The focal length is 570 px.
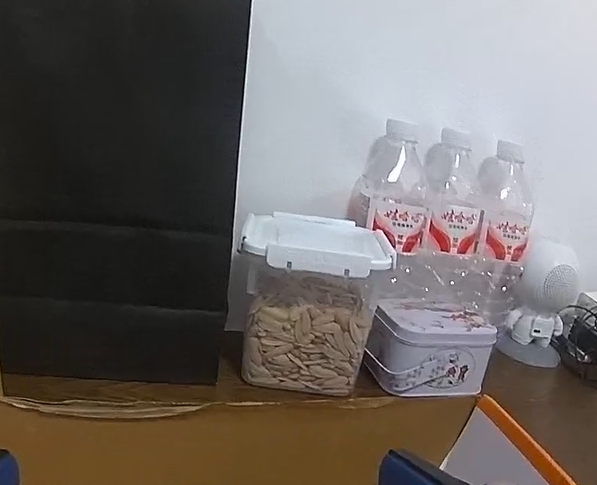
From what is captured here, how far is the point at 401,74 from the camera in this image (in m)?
0.544

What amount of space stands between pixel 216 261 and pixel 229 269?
0.012m

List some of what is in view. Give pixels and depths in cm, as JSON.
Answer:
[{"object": "cardboard box", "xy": [204, 427], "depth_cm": 29.2}]

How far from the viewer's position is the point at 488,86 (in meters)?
0.567

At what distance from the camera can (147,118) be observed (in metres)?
0.395

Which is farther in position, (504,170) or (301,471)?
(504,170)

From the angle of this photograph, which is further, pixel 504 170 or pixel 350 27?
pixel 504 170

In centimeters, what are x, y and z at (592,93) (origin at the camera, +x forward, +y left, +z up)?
(59.6, -35.5, 18.4)

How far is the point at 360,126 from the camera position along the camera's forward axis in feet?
1.805

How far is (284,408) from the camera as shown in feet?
0.993

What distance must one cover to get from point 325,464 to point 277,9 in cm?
39.6

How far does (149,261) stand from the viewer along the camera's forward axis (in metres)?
0.420

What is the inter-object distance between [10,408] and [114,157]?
20.6 cm

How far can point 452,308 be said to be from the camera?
0.529 metres

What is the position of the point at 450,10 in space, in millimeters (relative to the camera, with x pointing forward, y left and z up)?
(536, -162, 239)

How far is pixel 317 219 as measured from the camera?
1.720ft

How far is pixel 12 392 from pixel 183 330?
0.147 meters

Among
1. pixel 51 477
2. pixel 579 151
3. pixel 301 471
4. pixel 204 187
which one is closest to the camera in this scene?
pixel 51 477
